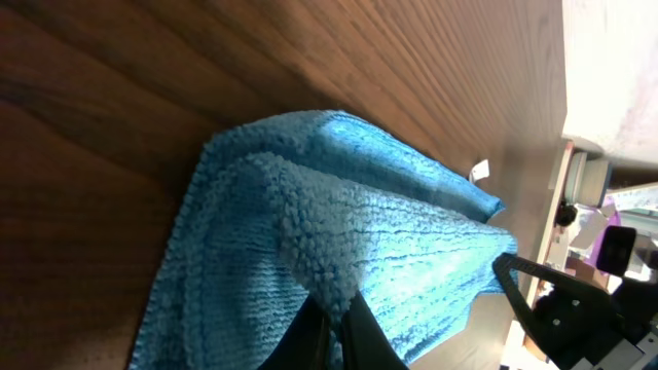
### how far the point at (x=17, y=72) from the point at (x=154, y=98)
[centimetres]
2.4 cm

### Distance between the point at (x=0, y=162) and the point at (x=130, y=39) please
[centimetres]
3.5 cm

### Estimate how far from the lens the point at (x=154, y=98) is. [centimetres]
8.0 cm

### More than 5 cm between the camera and the point at (x=216, y=186)? True or false?
true

### If I'm looking through this camera, how far away is the point at (x=17, y=72), in centimetres?
6.1 cm

